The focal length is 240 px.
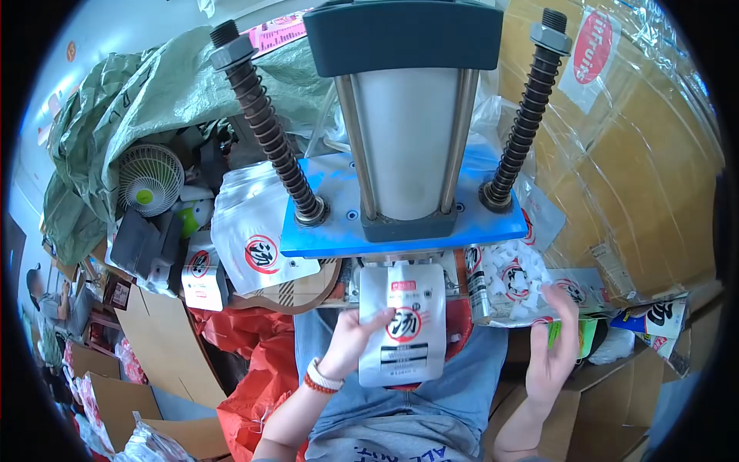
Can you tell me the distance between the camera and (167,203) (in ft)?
1.370

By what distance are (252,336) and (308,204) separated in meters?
1.011

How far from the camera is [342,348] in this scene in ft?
0.934

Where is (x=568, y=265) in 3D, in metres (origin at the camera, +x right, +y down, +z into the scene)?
(0.289, 0.057, 0.253)

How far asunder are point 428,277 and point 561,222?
0.210 metres

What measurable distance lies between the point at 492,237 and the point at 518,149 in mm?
81

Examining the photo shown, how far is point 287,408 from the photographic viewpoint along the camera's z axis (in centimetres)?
27.1

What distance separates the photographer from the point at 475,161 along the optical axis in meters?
0.223

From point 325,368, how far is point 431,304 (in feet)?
0.579

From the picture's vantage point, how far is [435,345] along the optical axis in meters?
0.309

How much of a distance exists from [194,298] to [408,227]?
530 mm

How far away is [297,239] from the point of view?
210 millimetres

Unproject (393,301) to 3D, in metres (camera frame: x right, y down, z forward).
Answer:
(0.031, 0.109, 0.330)

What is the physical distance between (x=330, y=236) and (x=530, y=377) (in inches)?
9.79

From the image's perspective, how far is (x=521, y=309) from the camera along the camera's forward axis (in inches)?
12.89

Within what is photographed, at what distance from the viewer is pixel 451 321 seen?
63.5 centimetres

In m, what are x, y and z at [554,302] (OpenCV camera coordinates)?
(0.172, 0.071, 0.164)

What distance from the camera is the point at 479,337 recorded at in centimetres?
48.4
